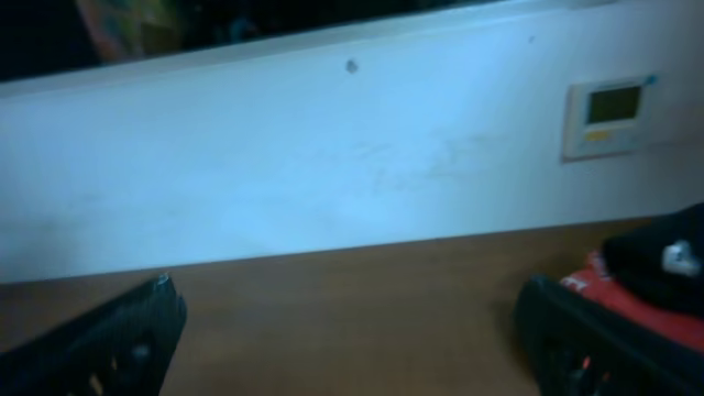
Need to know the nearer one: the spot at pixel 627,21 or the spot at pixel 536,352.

the spot at pixel 536,352

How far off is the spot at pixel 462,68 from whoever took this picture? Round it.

56 centimetres

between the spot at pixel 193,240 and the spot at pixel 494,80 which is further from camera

the spot at pixel 193,240

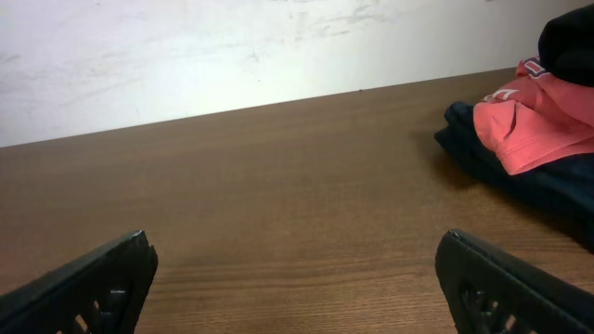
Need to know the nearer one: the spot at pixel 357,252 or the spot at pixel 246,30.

the spot at pixel 357,252

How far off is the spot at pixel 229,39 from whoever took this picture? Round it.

54 centimetres

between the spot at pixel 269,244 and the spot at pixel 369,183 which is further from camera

the spot at pixel 369,183

